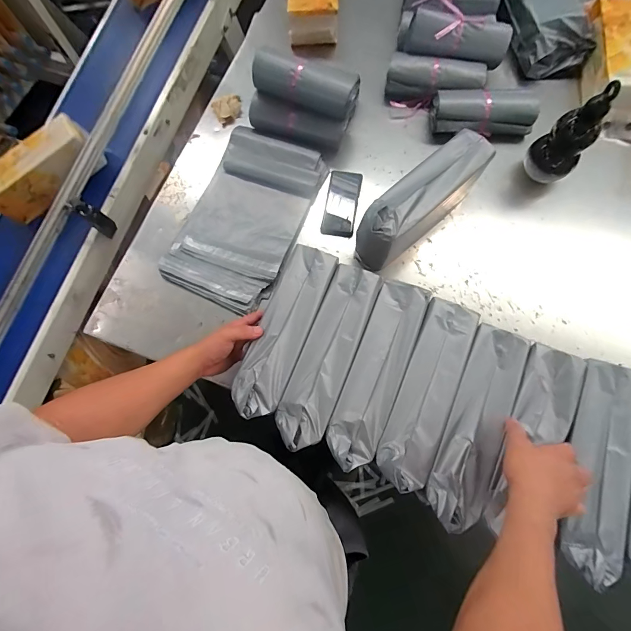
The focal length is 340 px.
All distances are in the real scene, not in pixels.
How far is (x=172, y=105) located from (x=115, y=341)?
0.825 meters

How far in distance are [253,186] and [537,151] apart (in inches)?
26.39

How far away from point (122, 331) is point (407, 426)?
644 millimetres

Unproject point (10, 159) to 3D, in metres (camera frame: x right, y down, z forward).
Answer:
(-0.830, -0.424, 0.922)

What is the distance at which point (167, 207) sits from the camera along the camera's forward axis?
83.8 cm

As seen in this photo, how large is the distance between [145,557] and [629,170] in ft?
4.263

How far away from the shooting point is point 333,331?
1.931 feet

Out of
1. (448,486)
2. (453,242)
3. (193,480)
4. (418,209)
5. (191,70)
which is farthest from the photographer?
(191,70)

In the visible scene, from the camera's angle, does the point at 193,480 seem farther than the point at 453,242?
No

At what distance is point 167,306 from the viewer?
76.5 centimetres

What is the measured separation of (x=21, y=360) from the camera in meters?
0.970

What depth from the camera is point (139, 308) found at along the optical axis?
0.767 m

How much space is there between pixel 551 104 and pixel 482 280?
0.597m

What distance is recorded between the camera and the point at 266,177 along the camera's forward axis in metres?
0.830

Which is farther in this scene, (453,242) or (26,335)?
(26,335)

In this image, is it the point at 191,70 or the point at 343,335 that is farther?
the point at 191,70

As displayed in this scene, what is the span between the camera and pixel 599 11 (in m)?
0.868

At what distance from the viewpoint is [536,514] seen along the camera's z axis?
405 millimetres

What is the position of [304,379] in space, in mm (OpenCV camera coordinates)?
(-18, 107, 570)

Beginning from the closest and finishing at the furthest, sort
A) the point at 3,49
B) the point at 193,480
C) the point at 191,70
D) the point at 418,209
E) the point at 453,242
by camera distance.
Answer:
the point at 193,480 → the point at 418,209 → the point at 453,242 → the point at 191,70 → the point at 3,49

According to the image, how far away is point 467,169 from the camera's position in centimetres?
68.7

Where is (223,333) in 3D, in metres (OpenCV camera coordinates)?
(-0.159, 0.030, 0.582)

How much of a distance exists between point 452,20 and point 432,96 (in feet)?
0.533
